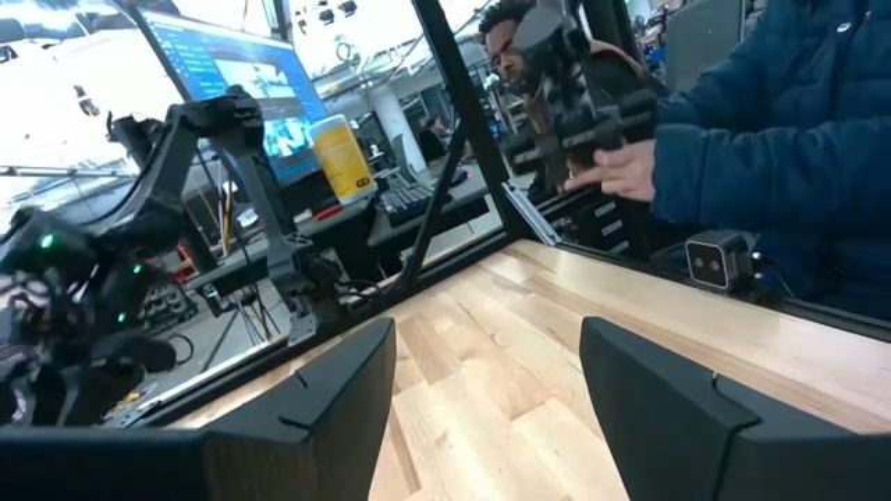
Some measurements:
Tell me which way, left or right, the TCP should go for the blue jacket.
right

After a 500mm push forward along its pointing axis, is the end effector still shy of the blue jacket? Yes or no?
no

